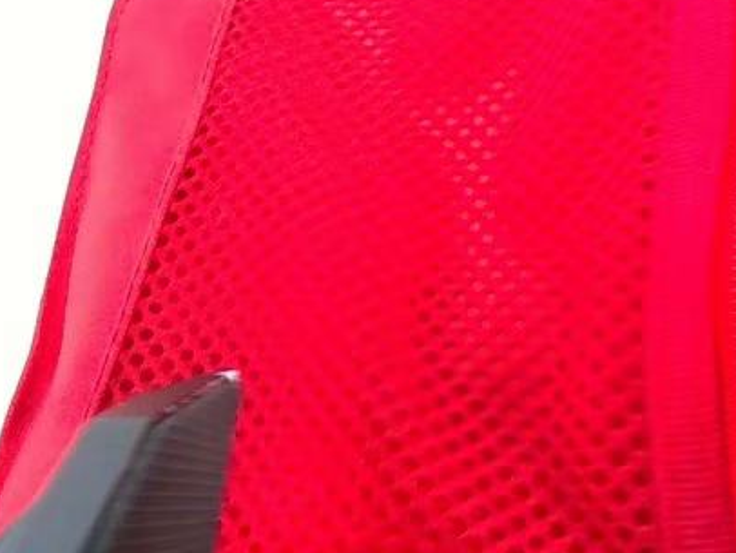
- How do the spot at pixel (359,459) and the spot at pixel (396,80) compare, which is closer to the camera?
A: the spot at pixel (396,80)
B: the spot at pixel (359,459)
- B: the spot at pixel (359,459)
- The pouch seen at (426,339) closer than 20 centimeters to the lens?
A: Yes
B: No
- A: Yes
- Which is more close to camera, the spot at pixel (339,392) or the spot at pixel (691,419)?
A: the spot at pixel (339,392)
B: the spot at pixel (691,419)
- B: the spot at pixel (691,419)
- Pick the farther one: the spot at pixel (689,142) or the spot at pixel (445,164).
A: the spot at pixel (445,164)
B: the spot at pixel (689,142)
- A: the spot at pixel (445,164)
